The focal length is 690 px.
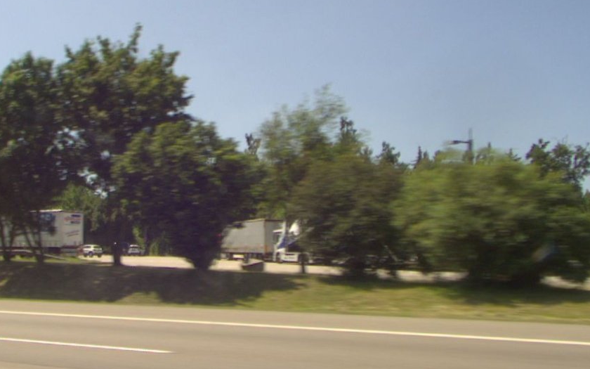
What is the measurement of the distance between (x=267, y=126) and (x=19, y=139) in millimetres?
12763

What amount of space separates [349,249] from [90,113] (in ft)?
48.5

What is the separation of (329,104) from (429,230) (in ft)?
27.9

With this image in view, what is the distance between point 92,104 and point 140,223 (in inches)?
227

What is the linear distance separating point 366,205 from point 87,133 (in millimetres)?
12514

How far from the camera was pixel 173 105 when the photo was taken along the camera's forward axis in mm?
30041

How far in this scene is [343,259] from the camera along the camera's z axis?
28.0 m

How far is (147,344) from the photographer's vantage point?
1068 centimetres

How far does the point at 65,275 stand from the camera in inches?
1122

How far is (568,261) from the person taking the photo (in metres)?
22.5

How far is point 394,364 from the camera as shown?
9.37 m

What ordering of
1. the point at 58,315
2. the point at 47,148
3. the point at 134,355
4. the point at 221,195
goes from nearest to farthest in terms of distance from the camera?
the point at 134,355 < the point at 58,315 < the point at 221,195 < the point at 47,148

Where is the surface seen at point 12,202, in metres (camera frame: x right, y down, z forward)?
(-12.43, 0.67, 28.91)

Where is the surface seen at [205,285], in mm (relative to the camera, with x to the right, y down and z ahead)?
(-3333, 3585, 25371)

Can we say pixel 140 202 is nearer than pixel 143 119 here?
Yes

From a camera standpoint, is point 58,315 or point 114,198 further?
point 114,198

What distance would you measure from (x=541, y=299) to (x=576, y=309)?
1.22 meters

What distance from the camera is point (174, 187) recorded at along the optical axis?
27.4m

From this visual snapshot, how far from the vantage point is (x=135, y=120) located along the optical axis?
94.6 ft

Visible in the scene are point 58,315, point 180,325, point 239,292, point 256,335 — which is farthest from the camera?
point 239,292

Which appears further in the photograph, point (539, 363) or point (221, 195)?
point (221, 195)

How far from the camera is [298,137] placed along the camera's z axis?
95.7ft

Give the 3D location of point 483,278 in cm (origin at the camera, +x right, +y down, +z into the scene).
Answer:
(570, 283, 2259)
